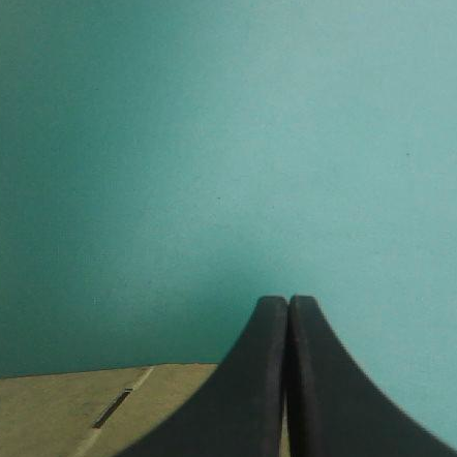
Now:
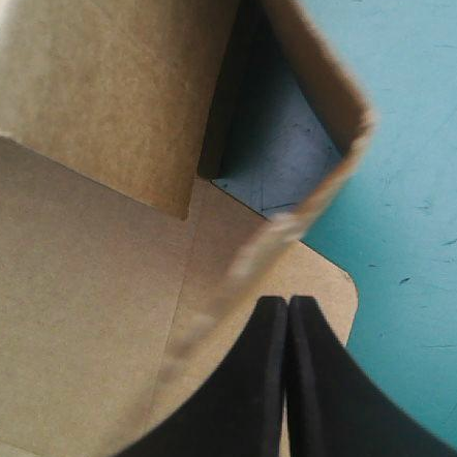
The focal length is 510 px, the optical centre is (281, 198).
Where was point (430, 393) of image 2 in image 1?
out of view
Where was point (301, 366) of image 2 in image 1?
on the gripper
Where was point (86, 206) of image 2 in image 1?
out of view
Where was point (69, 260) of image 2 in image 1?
out of view
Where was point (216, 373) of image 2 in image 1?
on the gripper
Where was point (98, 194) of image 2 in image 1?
out of view
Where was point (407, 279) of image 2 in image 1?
out of view
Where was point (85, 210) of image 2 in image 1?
out of view
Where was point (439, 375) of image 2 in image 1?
out of view
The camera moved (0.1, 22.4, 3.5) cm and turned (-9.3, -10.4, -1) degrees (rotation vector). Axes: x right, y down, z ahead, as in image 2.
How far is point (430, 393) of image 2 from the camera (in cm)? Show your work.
Match in image 1: out of view, so can't triangulate
Depth by eye ≈ 27.8 cm
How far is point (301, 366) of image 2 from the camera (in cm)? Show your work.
Match in image 1: it moves with the camera, so can't triangulate
Depth by eye ≈ 8.8 cm
